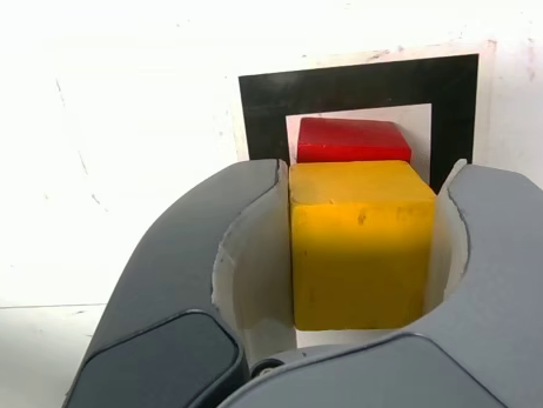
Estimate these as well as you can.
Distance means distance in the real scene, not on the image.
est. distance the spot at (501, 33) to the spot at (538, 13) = 0.015 meters.
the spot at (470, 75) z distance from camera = 0.184 meters.
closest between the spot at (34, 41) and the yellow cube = The yellow cube.
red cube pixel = (354, 140)
